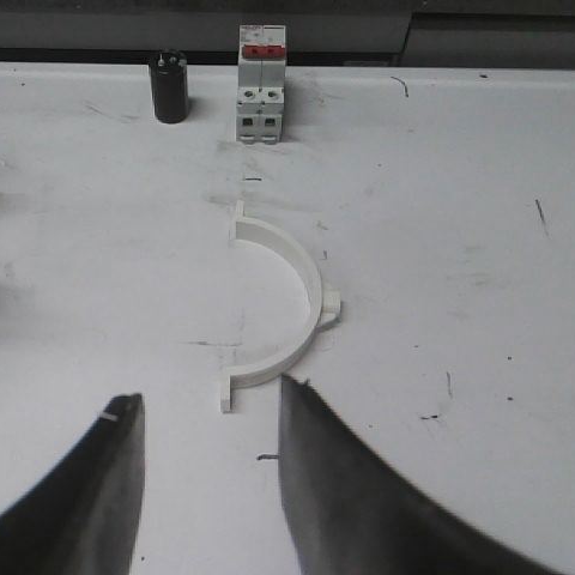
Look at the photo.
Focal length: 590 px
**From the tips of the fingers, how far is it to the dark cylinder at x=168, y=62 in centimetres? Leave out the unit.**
39.3

